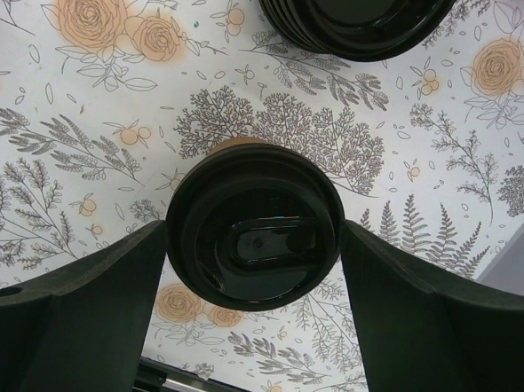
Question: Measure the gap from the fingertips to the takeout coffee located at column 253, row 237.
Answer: 0.4 in

